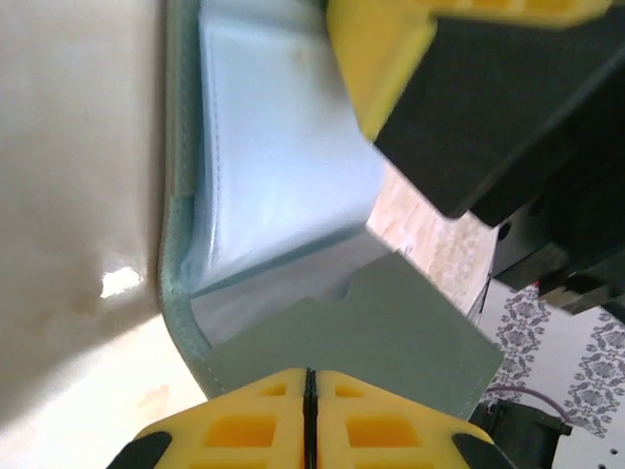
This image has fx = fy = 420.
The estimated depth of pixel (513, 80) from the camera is 84 millimeters.
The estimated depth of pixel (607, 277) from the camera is 91 millimeters.
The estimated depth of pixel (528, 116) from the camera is 88 millimeters.
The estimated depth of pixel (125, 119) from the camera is 83 millimeters.
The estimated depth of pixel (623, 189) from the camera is 91 millimeters.
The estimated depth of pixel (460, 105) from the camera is 93 millimeters.
